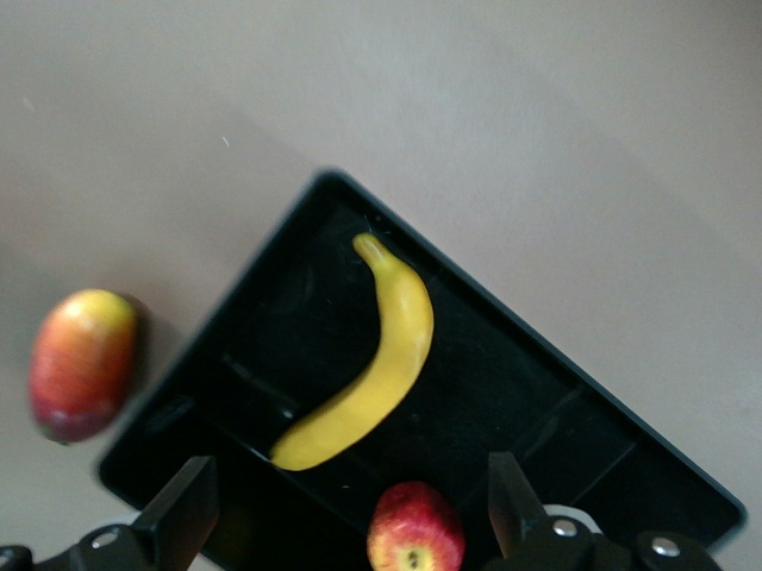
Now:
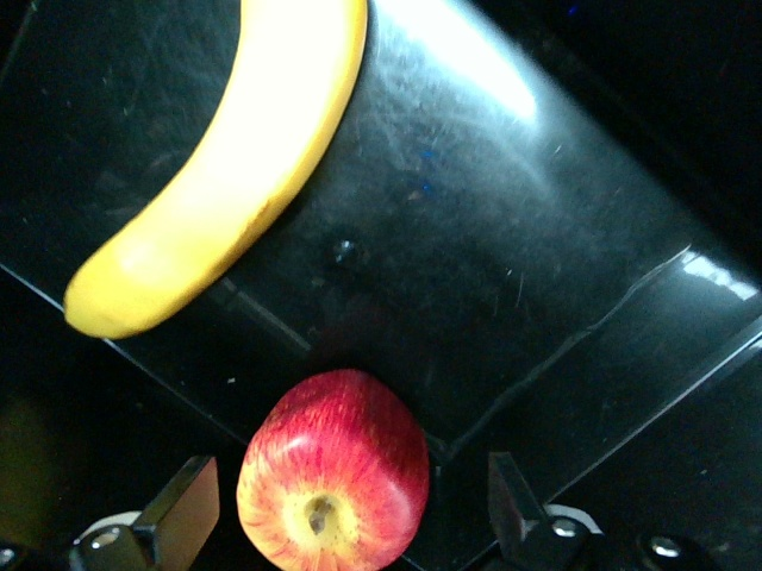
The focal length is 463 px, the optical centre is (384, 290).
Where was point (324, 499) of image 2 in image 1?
[415, 551]
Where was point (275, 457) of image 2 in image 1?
[394, 531]
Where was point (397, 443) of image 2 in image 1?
[448, 521]
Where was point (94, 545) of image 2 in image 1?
on the gripper
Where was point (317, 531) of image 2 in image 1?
[414, 567]
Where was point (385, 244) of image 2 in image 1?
[434, 415]
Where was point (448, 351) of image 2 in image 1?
[466, 467]
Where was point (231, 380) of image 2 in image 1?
[345, 486]
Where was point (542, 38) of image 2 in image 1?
[509, 326]
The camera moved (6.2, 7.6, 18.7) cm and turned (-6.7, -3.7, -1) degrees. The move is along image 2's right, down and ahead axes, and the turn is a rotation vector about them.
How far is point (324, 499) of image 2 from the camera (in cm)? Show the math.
In image 1: (415, 551)
Lens distortion: small
Without the rotation = (415, 551) rotated by (6.7, 3.7, 1) degrees = (439, 486)
Disparity in x = 439 - 324 = 115 px
Pixels from centre = 439 - 384 = 55 px
Depth = (focal length * move right - pixels from centre * move ahead) / disparity = (463 * 6.2 - 55 * 18.7) / 115 = (2870.6 - 1028.5) / 115 = 1842.1 / 115 = 16.0 cm
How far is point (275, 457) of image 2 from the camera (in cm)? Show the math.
In image 1: (394, 531)
Lens distortion: small
Without the rotation = (394, 531) rotated by (6.7, 3.7, 1) degrees = (419, 467)
Disparity in x = 419 - 275 = 144 px
Pixels from centre = 419 - 384 = 35 px
Depth = (focal length * move right - pixels from centre * move ahead) / disparity = (463 * 6.2 - 35 * 18.7) / 144 = (2870.6 - 654.5) / 144 = 2216.1 / 144 = 15.4 cm
